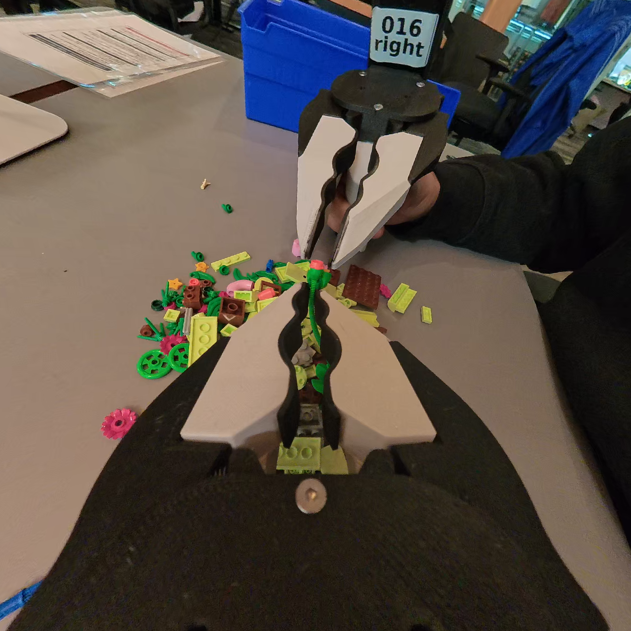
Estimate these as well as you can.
How much larger is the depth of the blue bin at [290, 68] than that of the green flower stem at [313, 307], in inches? Just the number.
Answer: 7.8
What is the range offset of the surface at [529, 5] behind the surface at [443, 237], in inches? Just the number.
Answer: 140.8
The desk at [102, 204] is less than 6in from camera, true? True or false?
Answer: false
